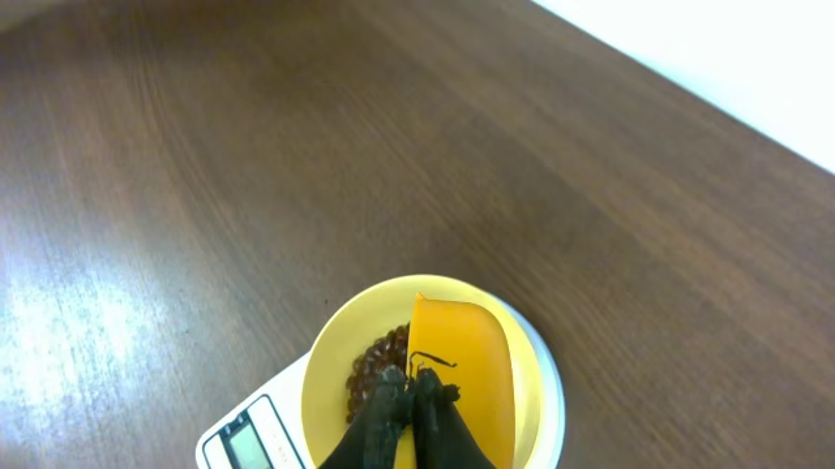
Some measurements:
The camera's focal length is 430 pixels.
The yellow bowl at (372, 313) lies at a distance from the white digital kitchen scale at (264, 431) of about 11.0 cm.
